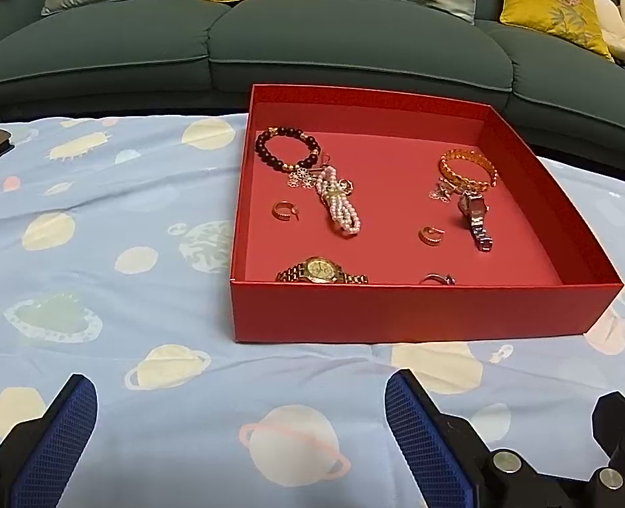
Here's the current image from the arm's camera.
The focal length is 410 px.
Input: Where in the image can you see the gold watch?
Output: (320, 271)
Input: Judging by depth only, is the green sofa at pixel (307, 37) nearer to the viewer than point (519, 144)? Answer yes or no.
Output: no
Input: Tell me: point (225, 411) or point (575, 106), which is nearer the camera?
Output: point (225, 411)
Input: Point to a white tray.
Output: no white tray visible
Input: Who's closer to the camera, point (252, 416) or point (105, 300)?
Output: point (252, 416)
Input: distance from camera to the silver watch in inches?
Output: 11.8
Input: Find the red tray and give the pixel.
Output: (426, 309)
